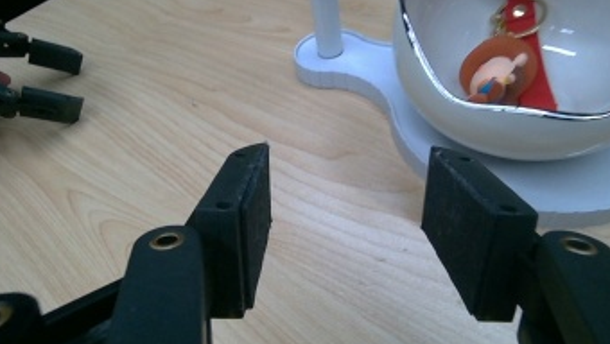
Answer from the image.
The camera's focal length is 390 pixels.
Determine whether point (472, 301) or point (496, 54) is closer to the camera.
point (472, 301)

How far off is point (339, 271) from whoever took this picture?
205mm

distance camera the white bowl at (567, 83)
224mm

